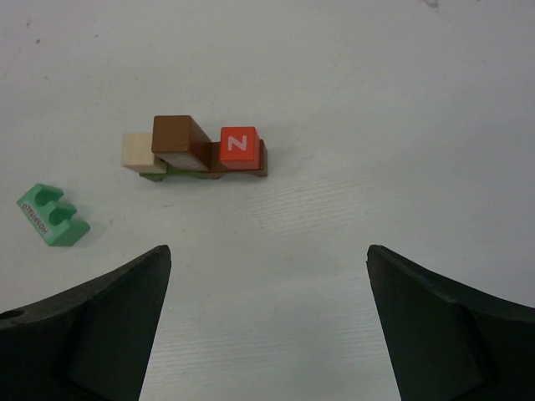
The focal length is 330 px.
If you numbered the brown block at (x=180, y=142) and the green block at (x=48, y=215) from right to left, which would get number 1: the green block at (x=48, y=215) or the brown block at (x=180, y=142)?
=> The brown block
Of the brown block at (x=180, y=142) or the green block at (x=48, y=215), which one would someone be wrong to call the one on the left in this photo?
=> The brown block
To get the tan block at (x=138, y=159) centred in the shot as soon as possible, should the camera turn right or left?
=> Left
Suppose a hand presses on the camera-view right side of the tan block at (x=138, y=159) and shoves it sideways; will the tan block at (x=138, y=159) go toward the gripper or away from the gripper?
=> Away from the gripper
